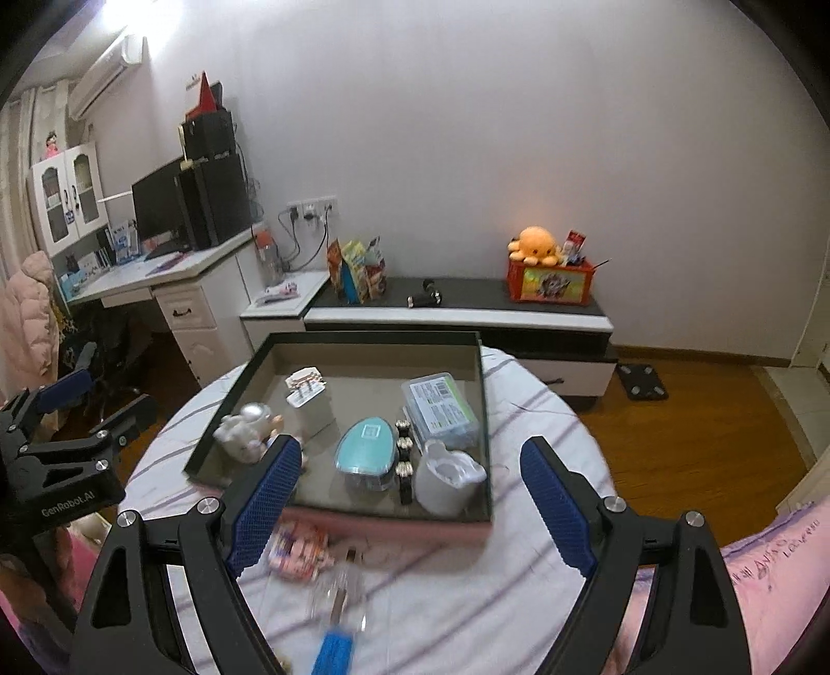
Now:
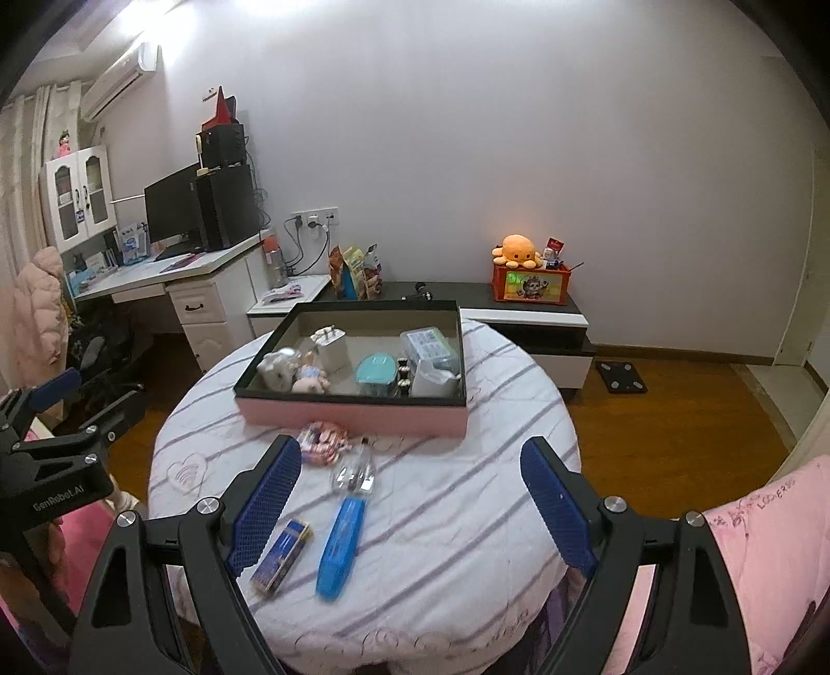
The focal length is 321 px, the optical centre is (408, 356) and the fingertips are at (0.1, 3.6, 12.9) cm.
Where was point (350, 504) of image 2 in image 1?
[334, 643]
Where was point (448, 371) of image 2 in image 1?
[466, 454]
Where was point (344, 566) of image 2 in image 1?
out of view
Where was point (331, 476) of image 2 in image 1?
[310, 598]
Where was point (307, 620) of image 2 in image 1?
out of view
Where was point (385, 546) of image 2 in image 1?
out of view
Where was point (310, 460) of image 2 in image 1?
[282, 576]
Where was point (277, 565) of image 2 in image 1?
out of view
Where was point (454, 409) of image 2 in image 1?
[472, 522]
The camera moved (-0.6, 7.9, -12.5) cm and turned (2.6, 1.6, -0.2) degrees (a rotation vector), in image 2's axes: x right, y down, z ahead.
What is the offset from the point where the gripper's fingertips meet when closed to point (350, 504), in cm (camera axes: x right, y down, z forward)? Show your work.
In image 1: (334, 643)
Lens distortion: too large to triangulate
Depth ≈ 27.2 cm
Right of the camera ≈ -5.4 cm
Down from the camera ≈ 13.8 cm
Offset = (right, down, depth) - fingertips = (-5.4, 13.8, 27.2) - (0.1, 3.6, 12.9) = (-5.5, 10.2, 14.3) cm
If I closed now, would that point be between the fingertips? no
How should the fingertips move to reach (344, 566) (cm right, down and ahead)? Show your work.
In image 1: out of view, so can't triangulate
Depth ≈ 21.9 cm
Right of the camera ≈ -5.3 cm
Down from the camera ≈ 17.3 cm
Offset = (right, down, depth) - fingertips = (-5.3, 17.3, 21.9) - (0.1, 3.6, 12.9) = (-5.4, 13.7, 9.0) cm
If I closed now, would that point be between the fingertips? no
